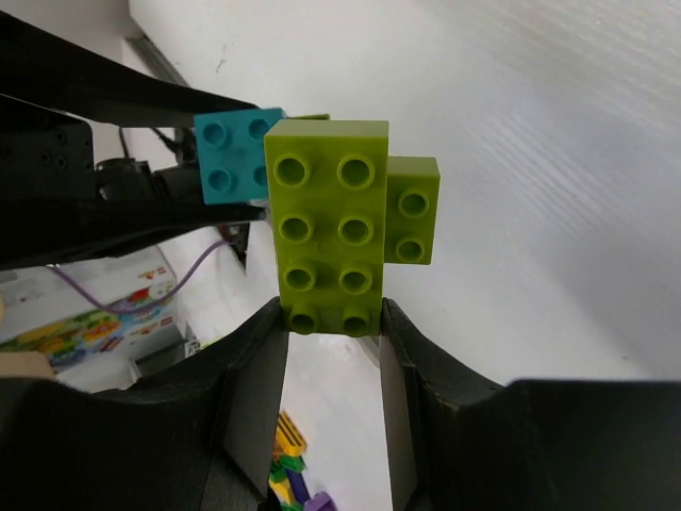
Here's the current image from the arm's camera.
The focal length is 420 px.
Question: How far away does the long lime green brick at column 327, row 218 sit from the point where this was shot?
(A) 0.245 m
(B) 0.112 m
(C) 0.534 m
(D) 1.163 m
Answer: (B) 0.112 m

Question: Roughly how far is the long lime green brick at column 327, row 218 from the spot at column 405, row 87 in the actual scene?
(A) 0.057 m
(B) 0.102 m
(C) 0.182 m
(D) 0.325 m
Answer: (C) 0.182 m

Question: Compute the depth of the spot at column 405, row 87 in camera coordinates.
(A) 0.262 m
(B) 0.071 m
(C) 0.170 m
(D) 0.110 m
Answer: (A) 0.262 m

Question: Compared with the spot at column 75, row 234, is the spot at column 507, row 477 closer to the camera?
(A) Yes
(B) No
Answer: (A) Yes

Question: Is the camera closer to the spot at column 457, row 75 than to the spot at column 148, row 42?
(A) Yes
(B) No
Answer: (A) Yes

